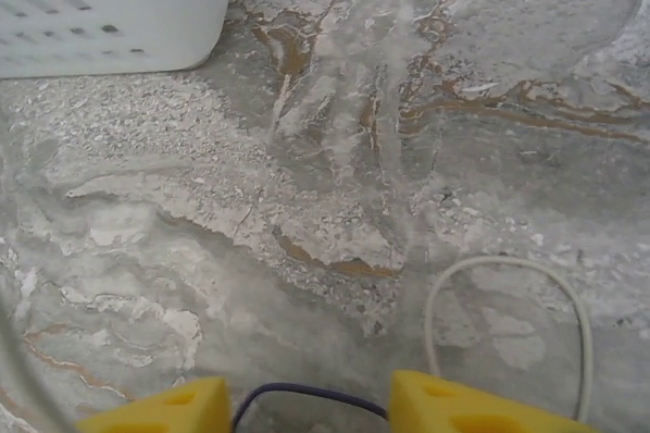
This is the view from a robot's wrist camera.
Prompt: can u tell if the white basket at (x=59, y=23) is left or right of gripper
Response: left

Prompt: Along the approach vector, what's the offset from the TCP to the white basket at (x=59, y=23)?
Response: 6.5 centimetres

